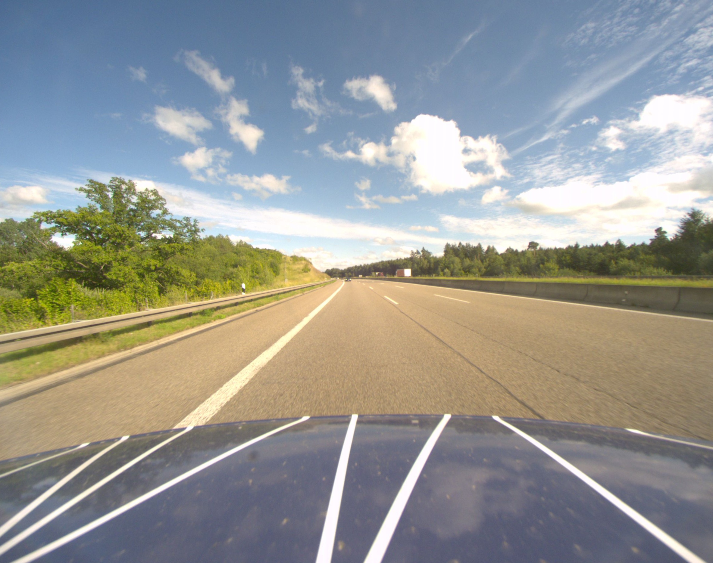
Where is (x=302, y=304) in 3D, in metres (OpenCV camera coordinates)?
(-3.22, 1.39, 16.46)

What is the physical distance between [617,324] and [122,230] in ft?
132

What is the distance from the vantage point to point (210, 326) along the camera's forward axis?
973cm

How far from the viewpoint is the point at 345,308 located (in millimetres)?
14203

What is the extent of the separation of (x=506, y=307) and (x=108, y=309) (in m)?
20.8

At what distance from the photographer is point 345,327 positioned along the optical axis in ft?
29.0

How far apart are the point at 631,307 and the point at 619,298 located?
69 centimetres

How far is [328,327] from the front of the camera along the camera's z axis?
8963 millimetres

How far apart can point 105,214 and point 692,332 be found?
151 feet

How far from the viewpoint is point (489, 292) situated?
21386mm

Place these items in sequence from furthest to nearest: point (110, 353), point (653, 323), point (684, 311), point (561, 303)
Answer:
1. point (561, 303)
2. point (684, 311)
3. point (653, 323)
4. point (110, 353)

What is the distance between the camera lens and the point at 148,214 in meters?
40.7

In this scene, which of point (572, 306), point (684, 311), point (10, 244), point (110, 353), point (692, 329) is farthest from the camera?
point (10, 244)

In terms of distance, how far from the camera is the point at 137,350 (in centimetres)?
648

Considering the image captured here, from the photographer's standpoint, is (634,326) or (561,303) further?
(561,303)

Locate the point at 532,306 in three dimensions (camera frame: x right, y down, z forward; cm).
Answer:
(804, 112, 1261)

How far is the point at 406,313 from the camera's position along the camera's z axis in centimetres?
1149

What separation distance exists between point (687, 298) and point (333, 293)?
2085 centimetres

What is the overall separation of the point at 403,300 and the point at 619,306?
9.91m

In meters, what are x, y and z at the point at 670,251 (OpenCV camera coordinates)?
(67.45, -6.40, 59.23)

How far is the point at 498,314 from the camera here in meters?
10.6

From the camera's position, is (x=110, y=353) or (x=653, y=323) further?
(x=653, y=323)

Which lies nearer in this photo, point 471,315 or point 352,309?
point 471,315
